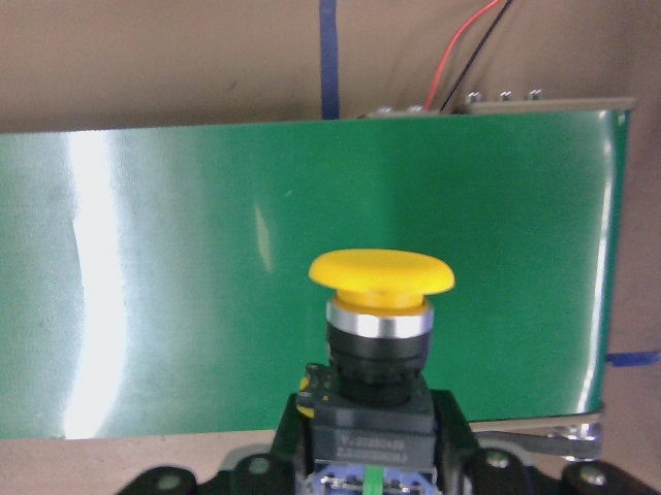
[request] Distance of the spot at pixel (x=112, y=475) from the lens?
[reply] Somewhere near 34.4cm.
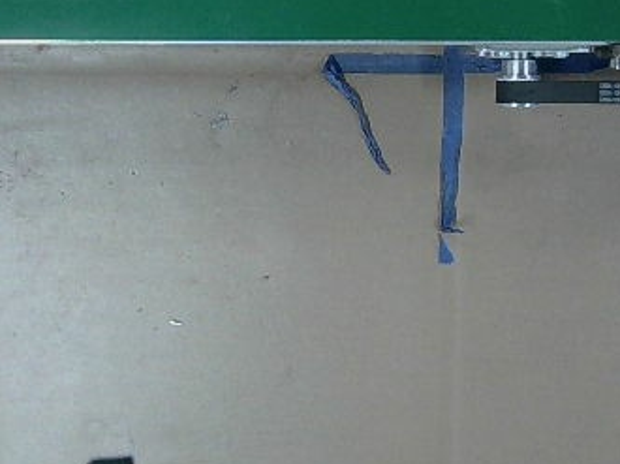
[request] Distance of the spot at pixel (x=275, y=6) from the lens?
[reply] Somewhere near 36.1cm.
